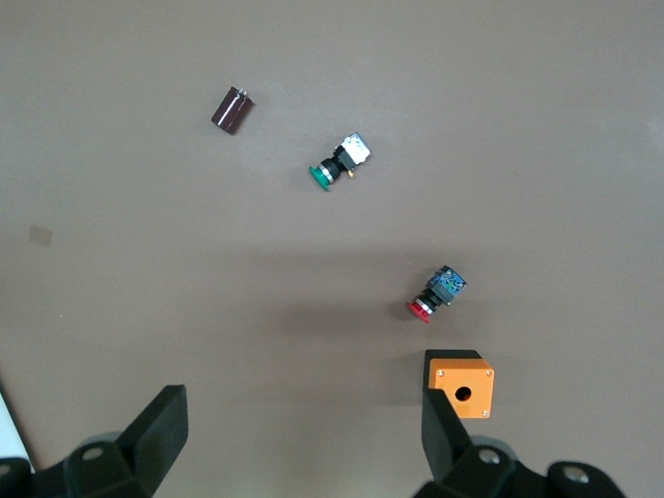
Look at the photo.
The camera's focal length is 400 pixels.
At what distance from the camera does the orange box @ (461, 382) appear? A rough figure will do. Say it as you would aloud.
five hundred twenty-five millimetres
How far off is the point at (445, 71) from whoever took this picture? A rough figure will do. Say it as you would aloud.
five hundred thirteen millimetres
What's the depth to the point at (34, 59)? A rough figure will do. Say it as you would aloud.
five hundred seven millimetres
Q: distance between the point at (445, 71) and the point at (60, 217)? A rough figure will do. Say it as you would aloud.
five hundred forty-nine millimetres
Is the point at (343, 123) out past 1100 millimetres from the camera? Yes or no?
no
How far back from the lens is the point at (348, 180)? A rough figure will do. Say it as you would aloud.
five hundred thirty-seven millimetres
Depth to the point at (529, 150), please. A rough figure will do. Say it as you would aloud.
five hundred thirty-two millimetres
